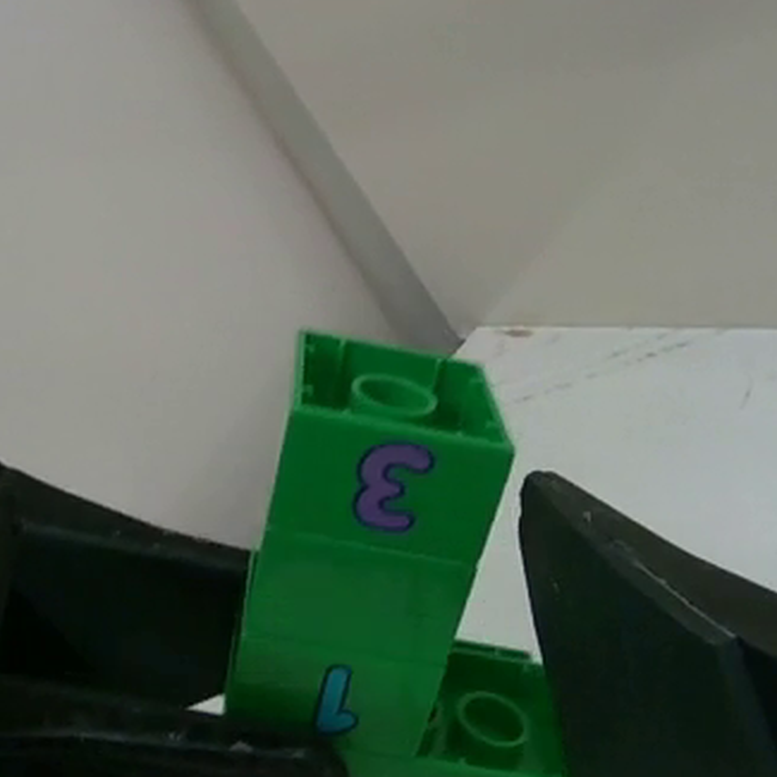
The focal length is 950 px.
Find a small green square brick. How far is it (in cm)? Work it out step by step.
Position in the image: (366, 701)
Edges: (231, 677), (431, 712)
Apparent size = sqrt((431 - 231)^2 + (712 - 677)^2) = 203 px
True size ≈ 3.1 cm
Distance from the camera = focal length * true size / apparent size = 950 * 3.1 / 203 = 14.5 cm
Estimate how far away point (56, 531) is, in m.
0.179
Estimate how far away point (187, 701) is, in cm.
19.5
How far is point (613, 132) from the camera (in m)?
0.599
